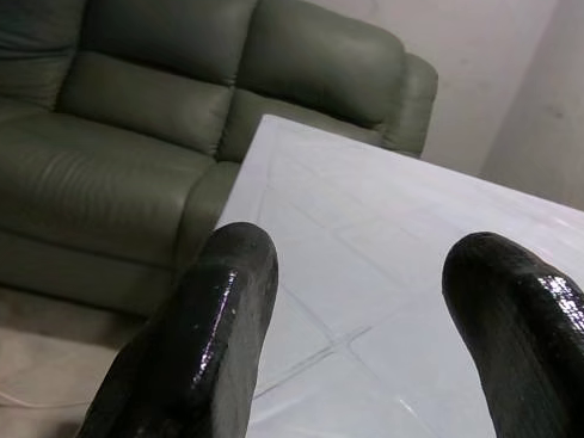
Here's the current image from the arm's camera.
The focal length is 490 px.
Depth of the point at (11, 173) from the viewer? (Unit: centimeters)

Approximately 105.2 cm.

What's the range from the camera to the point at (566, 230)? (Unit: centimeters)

Approximately 75.4 cm.

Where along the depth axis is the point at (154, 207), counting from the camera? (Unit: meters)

Approximately 1.096 m.

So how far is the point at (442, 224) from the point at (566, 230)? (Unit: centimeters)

Approximately 29.8 cm.

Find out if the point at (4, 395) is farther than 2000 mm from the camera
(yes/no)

No.

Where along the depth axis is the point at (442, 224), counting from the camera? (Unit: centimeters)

Approximately 60.0 cm.

